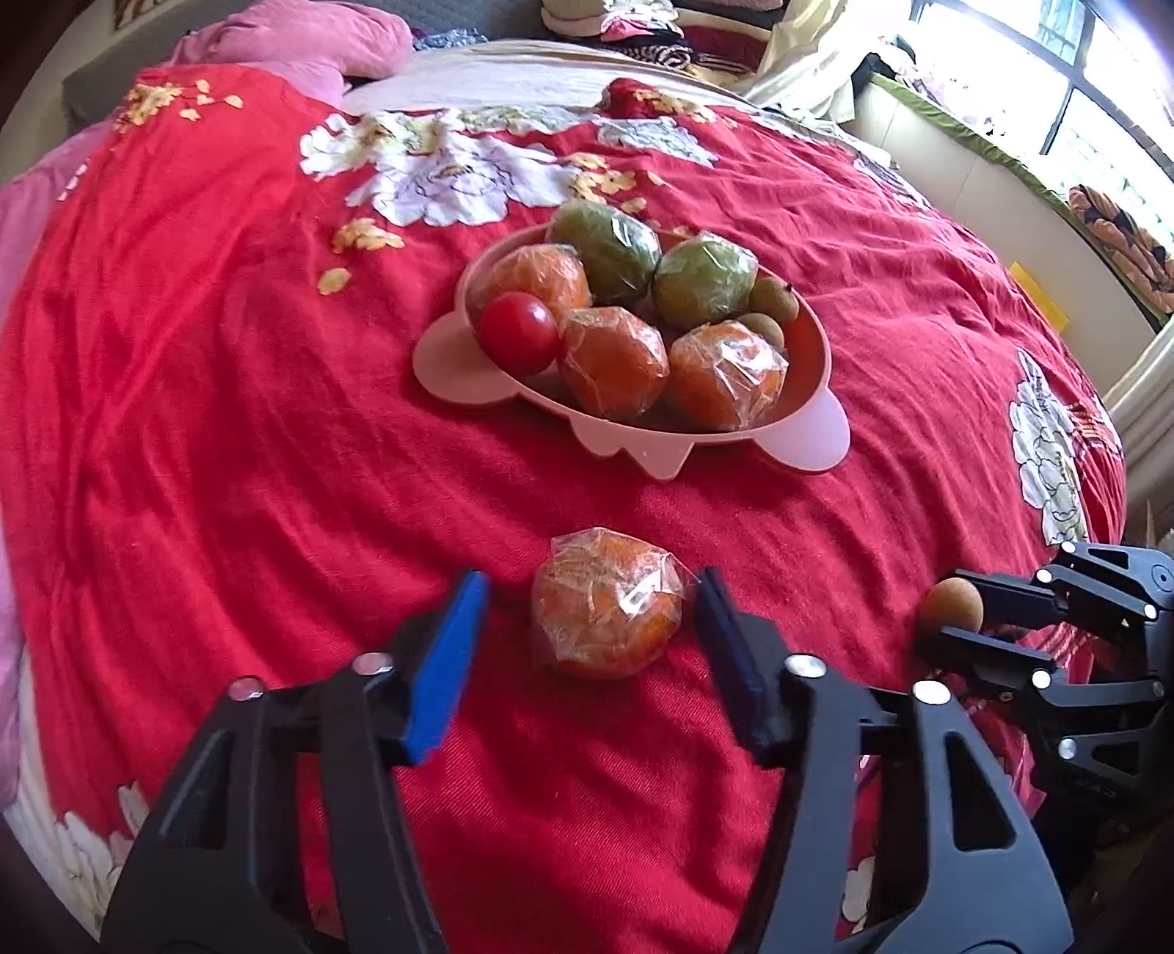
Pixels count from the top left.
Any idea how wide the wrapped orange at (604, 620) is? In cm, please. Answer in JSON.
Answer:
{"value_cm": 3.8}
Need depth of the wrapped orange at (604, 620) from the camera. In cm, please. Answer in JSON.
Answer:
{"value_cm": 9.8}
